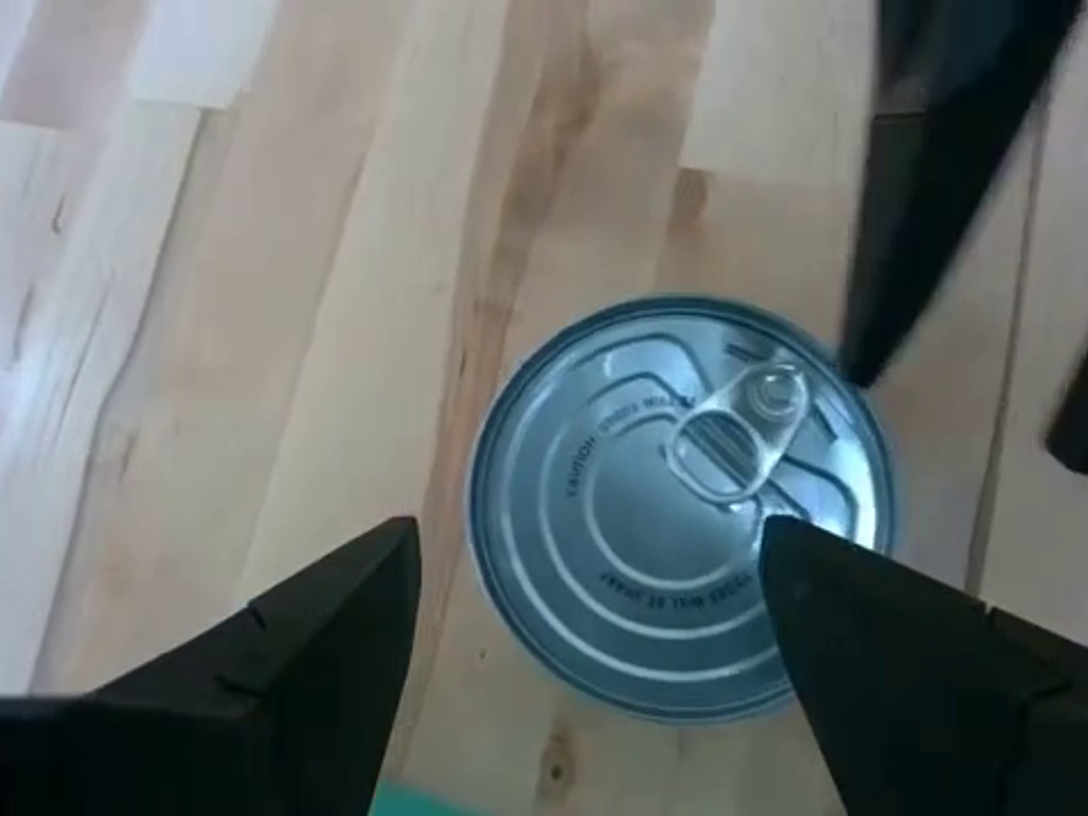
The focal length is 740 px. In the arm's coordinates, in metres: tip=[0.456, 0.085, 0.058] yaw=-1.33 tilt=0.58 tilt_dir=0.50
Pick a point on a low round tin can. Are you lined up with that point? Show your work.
Low round tin can: pixel (681, 427)
Where the gripper would land: (608, 549)
Gap right in the image ≈ 0.015 m
Gap up in the image ≈ 0.023 m
Image right, in the arm's axes = (cos(yaw), sin(yaw)) = (cos(-1.33), sin(-1.33)) = (0.238, -0.971)
Image up, in the arm's axes = (-sin(yaw), cos(yaw)) = (0.971, 0.238)
Move = gap right * image right + gap up * image up = 0.015 * (0.238, -0.971) + 0.023 * (0.971, 0.238) = (0.026, -0.009) m
Goal = tip + move = (0.456, 0.085) + (0.026, -0.009) = (0.482, 0.076) m
Distance to move = sqrt(0.026^2 + (-0.009)^2) = 0.028 m
Lined up (within 0.02 m)? 0.028 >= 0.02, so no
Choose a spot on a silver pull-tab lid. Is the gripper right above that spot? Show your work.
Silver pull-tab lid: pixel (731, 440)
Where the gripper would land: (608, 549)
Gap right in the image ≈ 0.024 m
Gap up in the image ≈ 0.021 m
Image right, in the arm's axes = (cos(yaw), sin(yaw)) = (cos(-1.33), sin(-1.33)) = (0.238, -0.971)
Image up, in the arm's axes = (-sin(yaw), cos(yaw)) = (0.971, 0.238)
Move = gap right * image right + gap up * image up = 0.024 * (0.238, -0.971) + 0.021 * (0.971, 0.238) = (0.026, -0.018) m
Goal = tip + move = (0.456, 0.085) + (0.026, -0.018) = (0.482, 0.067) m
Distance to move = sqrt(0.026^2 + (-0.018)^2) = 0.032 m
Lined up (within 0.02 m)? 0.032 >= 0.02, so no
